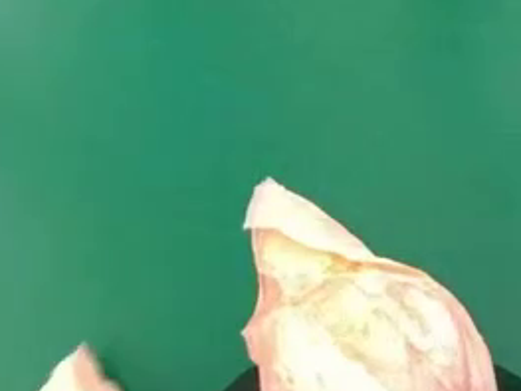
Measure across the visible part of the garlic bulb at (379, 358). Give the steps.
True span ~ 3.3 cm
Endpoints: (259, 386), (481, 335)
Span in pixels = sqrt((481 - 259)**2 + (386 - 335)**2) = 228 px
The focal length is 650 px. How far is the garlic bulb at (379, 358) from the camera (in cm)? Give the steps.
Distance from the camera = focal length * true span / span in pixels = 650 * 3.3 / 228 = 9.4 cm
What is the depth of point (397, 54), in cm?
18.1
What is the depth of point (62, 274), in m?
0.189
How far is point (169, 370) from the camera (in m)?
0.173
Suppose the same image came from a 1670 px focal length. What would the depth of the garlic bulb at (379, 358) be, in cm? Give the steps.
Distance from the camera = focal length * true span / span in pixels = 1670 * 3.3 / 228 = 24.2 cm
